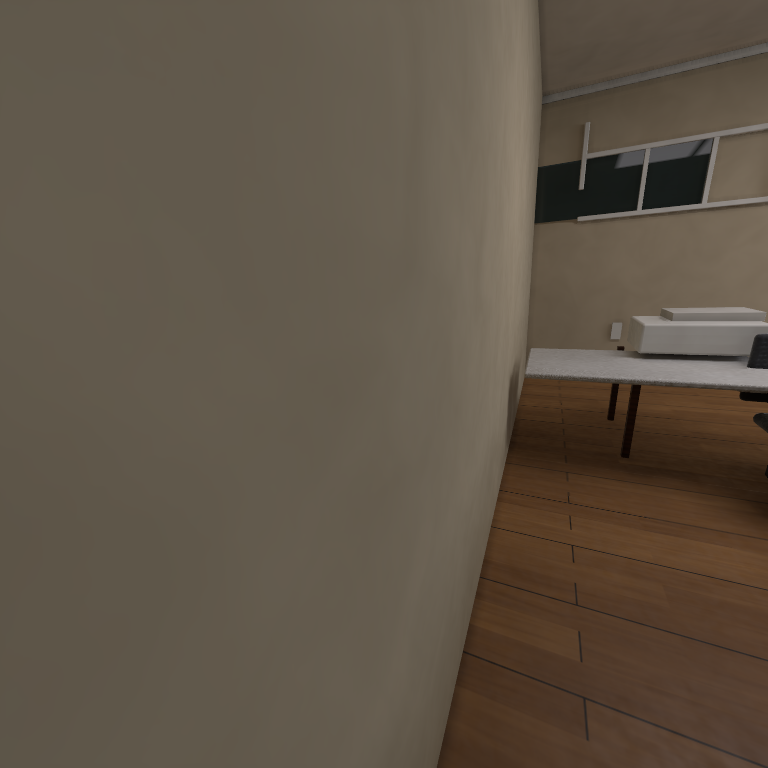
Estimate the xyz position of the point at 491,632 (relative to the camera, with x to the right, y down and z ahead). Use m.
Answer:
(0.456, 1.053, 1.482)

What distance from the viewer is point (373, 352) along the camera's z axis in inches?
18.67

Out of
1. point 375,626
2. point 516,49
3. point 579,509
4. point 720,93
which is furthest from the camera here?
point 720,93

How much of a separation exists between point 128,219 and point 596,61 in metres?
4.755

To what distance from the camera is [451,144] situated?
2.447 ft

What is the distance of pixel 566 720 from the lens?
1182 mm

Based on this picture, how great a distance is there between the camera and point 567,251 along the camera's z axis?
4219mm

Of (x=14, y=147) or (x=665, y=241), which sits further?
(x=665, y=241)

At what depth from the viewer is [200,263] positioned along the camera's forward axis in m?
0.230

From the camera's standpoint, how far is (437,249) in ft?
2.322

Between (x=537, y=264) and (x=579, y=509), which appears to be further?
(x=537, y=264)

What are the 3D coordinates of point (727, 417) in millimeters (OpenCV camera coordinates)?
(3225, 315, 3284)

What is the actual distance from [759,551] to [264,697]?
2586 millimetres

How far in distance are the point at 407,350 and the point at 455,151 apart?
20.12 inches

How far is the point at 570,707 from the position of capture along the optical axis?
1.216m

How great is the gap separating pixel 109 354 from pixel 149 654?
18.7 cm

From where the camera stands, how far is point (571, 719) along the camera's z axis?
118.4 cm

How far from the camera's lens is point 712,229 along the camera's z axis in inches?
143.42

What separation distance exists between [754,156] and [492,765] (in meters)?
5.204

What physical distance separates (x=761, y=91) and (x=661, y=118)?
2.438ft

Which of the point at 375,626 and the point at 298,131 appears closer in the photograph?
the point at 298,131

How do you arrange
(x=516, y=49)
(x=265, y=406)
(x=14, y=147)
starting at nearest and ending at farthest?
(x=14, y=147), (x=265, y=406), (x=516, y=49)

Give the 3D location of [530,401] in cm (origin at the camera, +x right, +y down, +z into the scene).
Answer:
(166.0, 19.8, 396.4)
